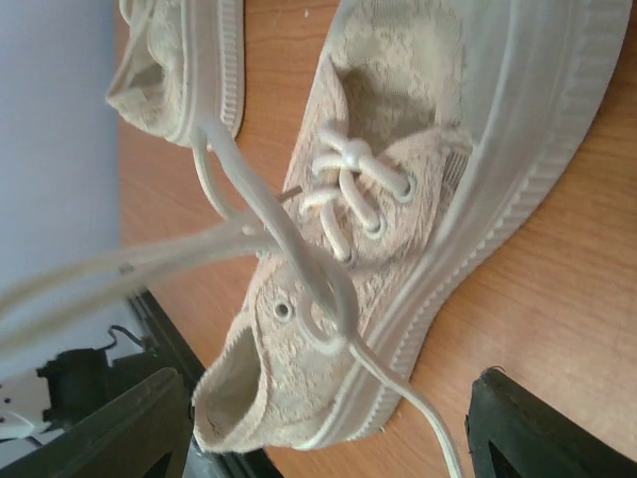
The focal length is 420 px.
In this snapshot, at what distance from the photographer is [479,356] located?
169 mm

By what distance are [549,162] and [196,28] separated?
25.0cm

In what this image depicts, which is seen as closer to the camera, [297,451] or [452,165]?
[452,165]

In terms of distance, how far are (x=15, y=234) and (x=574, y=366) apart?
793mm

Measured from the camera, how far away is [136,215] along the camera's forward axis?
0.615m

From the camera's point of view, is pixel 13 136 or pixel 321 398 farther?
pixel 13 136

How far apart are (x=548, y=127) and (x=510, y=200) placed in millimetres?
25

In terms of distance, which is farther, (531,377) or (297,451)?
(297,451)

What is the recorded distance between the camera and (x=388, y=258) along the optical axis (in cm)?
13.5

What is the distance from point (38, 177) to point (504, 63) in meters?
0.757

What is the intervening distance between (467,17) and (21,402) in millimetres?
518

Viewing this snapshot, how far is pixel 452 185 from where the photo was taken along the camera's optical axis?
0.397 ft

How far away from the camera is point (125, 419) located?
2.61 inches

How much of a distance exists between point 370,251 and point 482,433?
68mm

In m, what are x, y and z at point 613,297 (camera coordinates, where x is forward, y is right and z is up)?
(0.128, 0.092, -0.018)

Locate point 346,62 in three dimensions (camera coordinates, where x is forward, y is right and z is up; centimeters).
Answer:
(15.0, 1.0, 6.3)

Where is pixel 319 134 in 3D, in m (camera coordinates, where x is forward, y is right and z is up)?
(0.161, 0.000, 0.040)

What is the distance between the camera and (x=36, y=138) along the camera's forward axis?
25.73 inches

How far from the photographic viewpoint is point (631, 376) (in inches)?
4.96

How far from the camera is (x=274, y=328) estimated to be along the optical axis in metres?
0.158

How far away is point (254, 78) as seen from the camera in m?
0.297

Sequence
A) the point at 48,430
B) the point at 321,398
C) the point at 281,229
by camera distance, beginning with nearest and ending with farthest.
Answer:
the point at 281,229
the point at 321,398
the point at 48,430

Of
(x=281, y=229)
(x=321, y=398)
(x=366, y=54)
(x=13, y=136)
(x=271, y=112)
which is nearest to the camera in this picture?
(x=281, y=229)
